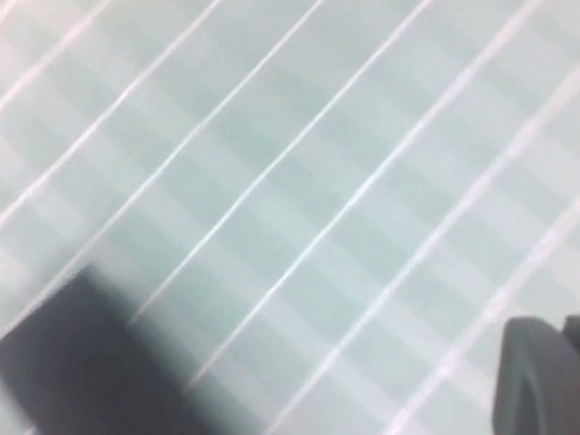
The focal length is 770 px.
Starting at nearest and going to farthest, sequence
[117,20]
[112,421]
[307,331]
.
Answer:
[112,421], [307,331], [117,20]

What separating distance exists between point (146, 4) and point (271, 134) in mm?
109

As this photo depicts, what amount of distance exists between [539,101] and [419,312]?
14.2 cm

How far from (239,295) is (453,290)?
0.12 meters

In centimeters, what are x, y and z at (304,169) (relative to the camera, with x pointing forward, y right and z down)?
(44.2, 0.8, -2.7)

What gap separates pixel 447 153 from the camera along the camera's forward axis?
445 mm

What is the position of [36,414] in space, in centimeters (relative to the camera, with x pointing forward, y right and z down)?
(36.9, -12.2, 9.5)

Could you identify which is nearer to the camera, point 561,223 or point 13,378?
point 13,378

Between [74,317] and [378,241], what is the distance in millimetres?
169

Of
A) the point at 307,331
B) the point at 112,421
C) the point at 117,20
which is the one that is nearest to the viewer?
the point at 112,421

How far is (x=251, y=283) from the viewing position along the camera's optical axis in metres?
0.42

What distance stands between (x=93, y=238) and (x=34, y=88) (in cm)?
9.7

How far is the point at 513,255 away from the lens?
42.8cm

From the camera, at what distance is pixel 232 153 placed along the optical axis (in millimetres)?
443

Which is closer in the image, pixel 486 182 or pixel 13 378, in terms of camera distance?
pixel 13 378

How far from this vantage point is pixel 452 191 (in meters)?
0.44

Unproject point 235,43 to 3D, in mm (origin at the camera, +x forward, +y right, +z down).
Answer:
(458, -32, -102)

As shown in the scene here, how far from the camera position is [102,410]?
0.37 metres

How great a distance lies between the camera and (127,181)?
0.44 metres

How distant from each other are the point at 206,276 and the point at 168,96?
0.359 feet

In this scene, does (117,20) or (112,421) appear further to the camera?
(117,20)

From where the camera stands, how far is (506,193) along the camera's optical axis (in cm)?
43.8

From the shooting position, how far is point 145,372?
0.37 meters
